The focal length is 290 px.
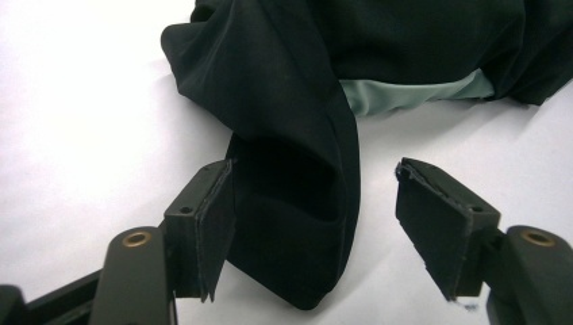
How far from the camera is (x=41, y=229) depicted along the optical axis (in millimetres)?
138

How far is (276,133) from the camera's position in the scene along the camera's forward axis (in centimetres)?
10.5

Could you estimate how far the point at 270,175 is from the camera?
129 millimetres

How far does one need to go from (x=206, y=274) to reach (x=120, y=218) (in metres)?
0.10

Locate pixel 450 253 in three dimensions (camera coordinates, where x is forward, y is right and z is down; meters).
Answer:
(0.074, 0.042, 0.023)

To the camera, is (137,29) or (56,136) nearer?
(56,136)

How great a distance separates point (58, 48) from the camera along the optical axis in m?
0.22

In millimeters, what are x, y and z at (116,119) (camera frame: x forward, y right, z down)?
(181, -106, -26)

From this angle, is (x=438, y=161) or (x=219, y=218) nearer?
(x=219, y=218)

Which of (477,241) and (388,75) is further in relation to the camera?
(388,75)

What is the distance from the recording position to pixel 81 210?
0.475 ft

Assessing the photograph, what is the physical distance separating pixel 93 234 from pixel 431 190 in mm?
146

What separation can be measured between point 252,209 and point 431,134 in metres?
0.14

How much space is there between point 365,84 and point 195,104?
0.358 ft

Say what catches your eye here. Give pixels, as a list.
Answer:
- black garment [284,136]

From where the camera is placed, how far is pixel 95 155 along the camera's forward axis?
0.17 m

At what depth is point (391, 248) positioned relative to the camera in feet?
0.47

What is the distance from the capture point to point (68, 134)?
0.17 metres
